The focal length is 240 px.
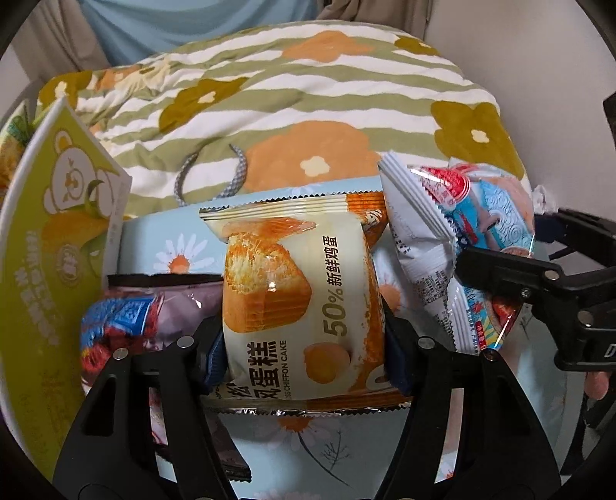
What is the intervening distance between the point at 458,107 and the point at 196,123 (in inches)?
22.64

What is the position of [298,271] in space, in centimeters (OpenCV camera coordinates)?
(-0.3, 1.1, 8.5)

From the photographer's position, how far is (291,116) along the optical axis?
41.4cm

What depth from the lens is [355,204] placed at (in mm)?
112

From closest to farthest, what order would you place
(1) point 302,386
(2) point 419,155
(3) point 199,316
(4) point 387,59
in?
(1) point 302,386 → (3) point 199,316 → (2) point 419,155 → (4) point 387,59

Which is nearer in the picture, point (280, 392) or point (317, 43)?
point (280, 392)

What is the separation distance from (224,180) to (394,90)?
0.417 m

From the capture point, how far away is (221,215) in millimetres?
110

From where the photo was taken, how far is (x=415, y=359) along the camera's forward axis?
0.068m

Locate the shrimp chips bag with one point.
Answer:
(442, 231)

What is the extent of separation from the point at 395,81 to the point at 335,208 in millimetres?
533

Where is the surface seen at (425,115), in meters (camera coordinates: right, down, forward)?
(0.246, -0.258, 0.402)

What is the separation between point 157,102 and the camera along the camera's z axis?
49.9cm

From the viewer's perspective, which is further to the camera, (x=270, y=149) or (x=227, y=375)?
(x=270, y=149)

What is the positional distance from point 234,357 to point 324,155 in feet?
1.138

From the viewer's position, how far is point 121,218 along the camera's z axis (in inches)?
6.43

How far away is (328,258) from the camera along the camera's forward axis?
0.286 ft

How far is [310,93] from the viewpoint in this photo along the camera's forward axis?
43.4cm
